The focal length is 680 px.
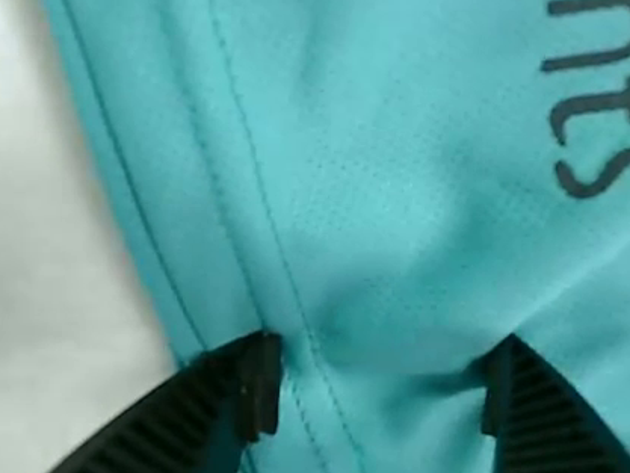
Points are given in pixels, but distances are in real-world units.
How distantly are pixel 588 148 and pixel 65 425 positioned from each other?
11.1cm

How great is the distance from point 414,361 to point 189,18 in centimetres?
7.4

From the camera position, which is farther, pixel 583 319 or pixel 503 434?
pixel 583 319

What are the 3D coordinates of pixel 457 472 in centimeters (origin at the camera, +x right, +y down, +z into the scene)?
(3.0, 4.9, 14.3)

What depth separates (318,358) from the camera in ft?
0.43

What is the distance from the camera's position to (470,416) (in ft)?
0.45

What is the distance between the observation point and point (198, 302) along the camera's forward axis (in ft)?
0.41

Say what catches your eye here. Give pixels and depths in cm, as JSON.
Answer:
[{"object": "teal shirt", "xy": [395, 145], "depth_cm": 11.6}]

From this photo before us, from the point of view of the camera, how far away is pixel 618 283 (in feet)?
0.44

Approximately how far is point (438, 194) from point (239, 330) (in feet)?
0.15

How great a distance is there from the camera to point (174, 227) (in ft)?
0.38

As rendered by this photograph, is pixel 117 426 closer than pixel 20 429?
Yes

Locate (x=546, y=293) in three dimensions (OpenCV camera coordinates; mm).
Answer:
(41, 10, 123)

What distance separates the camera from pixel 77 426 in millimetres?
134

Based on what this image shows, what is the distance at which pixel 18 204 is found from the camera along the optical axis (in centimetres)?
11.6

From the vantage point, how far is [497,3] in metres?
0.11

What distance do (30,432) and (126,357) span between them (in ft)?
0.09
